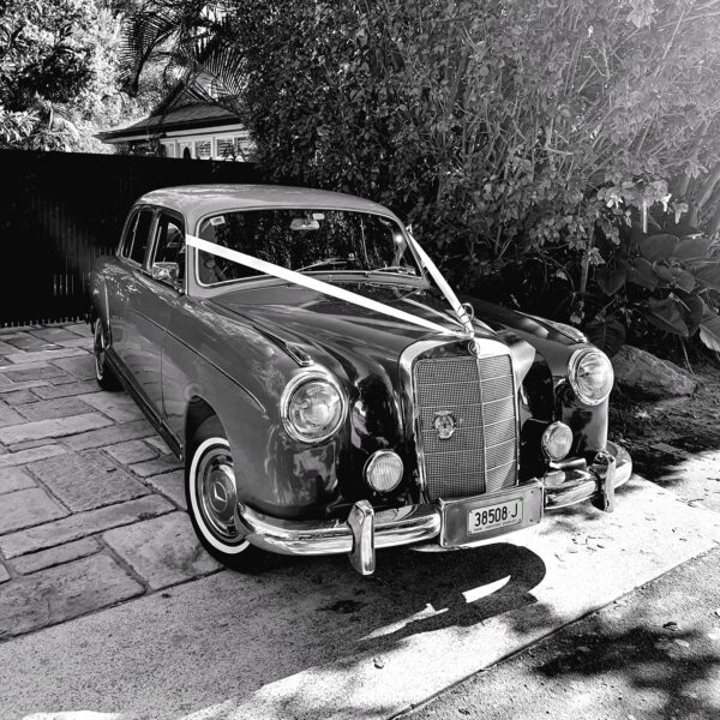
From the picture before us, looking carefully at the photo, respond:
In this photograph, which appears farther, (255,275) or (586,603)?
(255,275)

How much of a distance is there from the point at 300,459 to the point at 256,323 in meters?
0.83

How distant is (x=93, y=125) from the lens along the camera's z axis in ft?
71.1

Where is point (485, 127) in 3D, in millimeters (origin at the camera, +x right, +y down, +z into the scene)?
(1069, -1979, 6371)

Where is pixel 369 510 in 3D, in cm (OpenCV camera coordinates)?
(4, 60, 296)

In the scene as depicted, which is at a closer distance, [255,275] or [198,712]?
[198,712]

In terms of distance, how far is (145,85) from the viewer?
31.2 metres

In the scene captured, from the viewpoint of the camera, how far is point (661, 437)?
6.03 m

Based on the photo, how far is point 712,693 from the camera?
115 inches

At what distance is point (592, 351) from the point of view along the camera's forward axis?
385 cm

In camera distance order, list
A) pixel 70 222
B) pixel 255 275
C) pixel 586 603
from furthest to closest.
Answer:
pixel 70 222, pixel 255 275, pixel 586 603

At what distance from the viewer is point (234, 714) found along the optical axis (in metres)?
2.67

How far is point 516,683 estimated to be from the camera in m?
2.92

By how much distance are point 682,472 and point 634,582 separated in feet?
6.15

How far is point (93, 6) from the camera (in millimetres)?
17969

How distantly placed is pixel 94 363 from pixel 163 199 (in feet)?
9.49

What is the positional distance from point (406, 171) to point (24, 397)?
389cm

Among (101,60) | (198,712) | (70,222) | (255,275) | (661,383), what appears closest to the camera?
(198,712)

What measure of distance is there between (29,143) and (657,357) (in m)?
15.6

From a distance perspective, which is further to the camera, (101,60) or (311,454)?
(101,60)

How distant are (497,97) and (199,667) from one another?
4604mm

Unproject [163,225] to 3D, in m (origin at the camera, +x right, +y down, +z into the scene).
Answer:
(-1.25, -0.86, 4.78)

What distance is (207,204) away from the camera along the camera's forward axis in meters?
4.38
